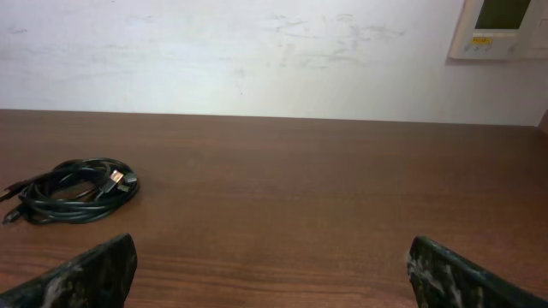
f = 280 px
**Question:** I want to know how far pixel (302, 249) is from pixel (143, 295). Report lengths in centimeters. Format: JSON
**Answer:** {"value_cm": 16.5}

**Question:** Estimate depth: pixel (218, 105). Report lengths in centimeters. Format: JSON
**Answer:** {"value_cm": 62.2}

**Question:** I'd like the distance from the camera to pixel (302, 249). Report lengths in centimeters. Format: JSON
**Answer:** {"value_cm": 30.9}

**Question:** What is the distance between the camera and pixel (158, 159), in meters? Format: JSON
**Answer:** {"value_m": 0.468}

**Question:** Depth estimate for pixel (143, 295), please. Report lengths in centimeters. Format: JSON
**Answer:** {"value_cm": 25.9}

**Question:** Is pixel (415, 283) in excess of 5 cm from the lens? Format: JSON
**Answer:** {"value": true}

